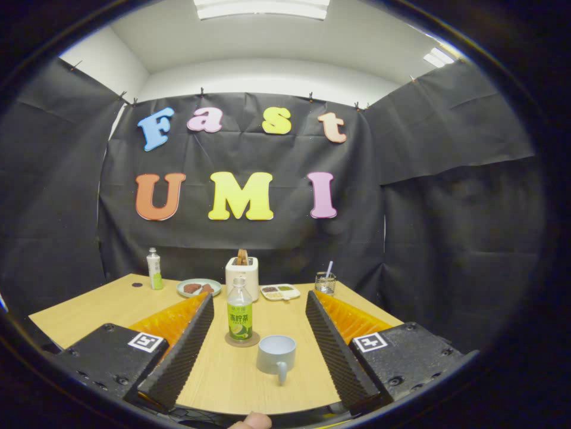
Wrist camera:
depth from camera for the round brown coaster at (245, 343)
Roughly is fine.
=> About 37 cm.
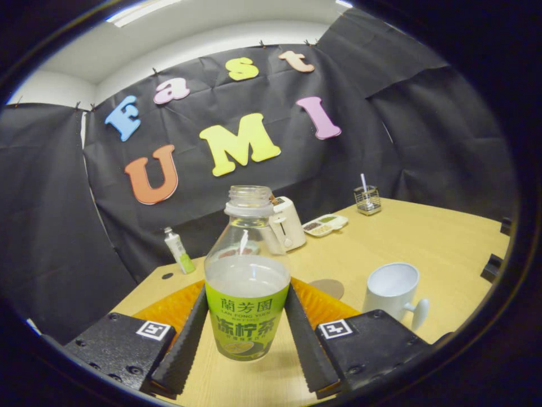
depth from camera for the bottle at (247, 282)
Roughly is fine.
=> About 9 cm.
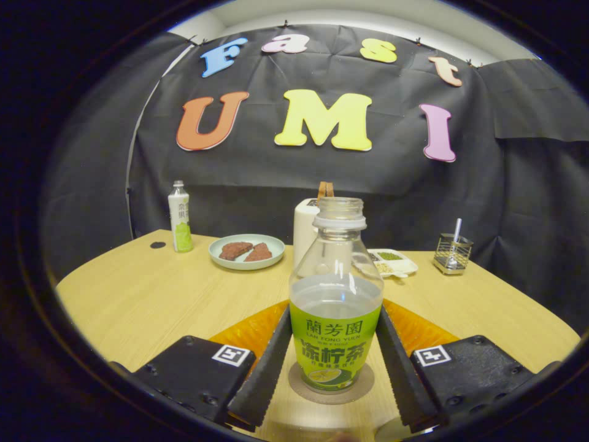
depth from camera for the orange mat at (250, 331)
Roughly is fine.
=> About 10 cm.
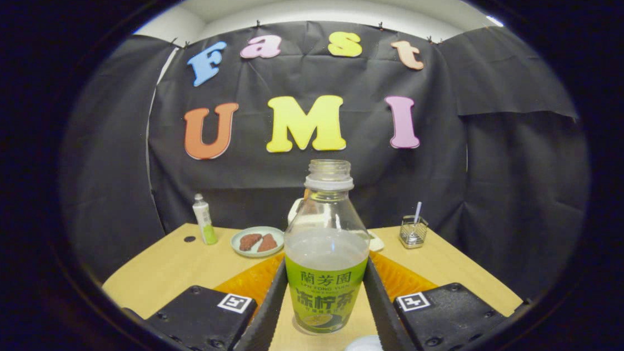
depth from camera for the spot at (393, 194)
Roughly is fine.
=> About 76 cm.
